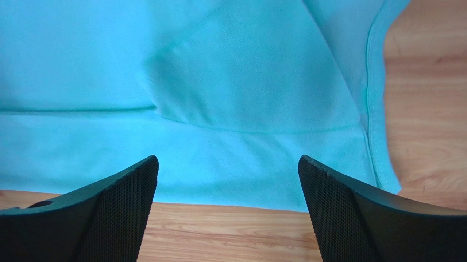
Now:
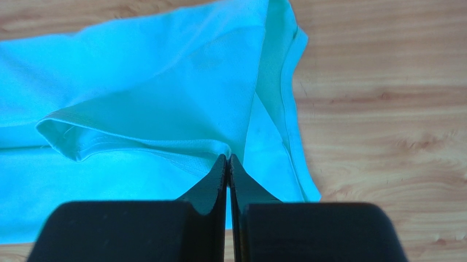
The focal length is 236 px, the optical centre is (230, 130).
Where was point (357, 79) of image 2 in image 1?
out of view
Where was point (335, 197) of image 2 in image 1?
[422, 183]
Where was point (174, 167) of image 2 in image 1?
[226, 141]
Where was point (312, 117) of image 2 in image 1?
[405, 83]
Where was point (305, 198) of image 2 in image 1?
[381, 183]
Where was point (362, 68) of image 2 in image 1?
out of view
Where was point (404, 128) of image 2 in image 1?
out of view
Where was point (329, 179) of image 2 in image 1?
[417, 161]
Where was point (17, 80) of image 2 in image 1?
[65, 50]
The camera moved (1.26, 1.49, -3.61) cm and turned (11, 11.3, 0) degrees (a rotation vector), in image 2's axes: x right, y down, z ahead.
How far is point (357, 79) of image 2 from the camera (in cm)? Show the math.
Match in image 1: out of view, so can't triangulate
Depth by eye ~ 24.2 cm
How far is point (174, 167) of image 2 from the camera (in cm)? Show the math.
Match in image 1: (226, 141)
Lens distortion: small
With the camera's turn undone = (226, 141) rotated by (-11, -11.3, 0) degrees = (178, 188)
Shift in y = 188 - 167 = 21 px
Pixels from centre = 188 - 130 = 58 px
Depth = (focal length * move down - pixels from centre * move ahead) / shift = (236 * 1.49 - 58 * (-3.61)) / 21 = (351.64 - (-209.38)) / 21 = 561.02 / 21 = 26.7 cm
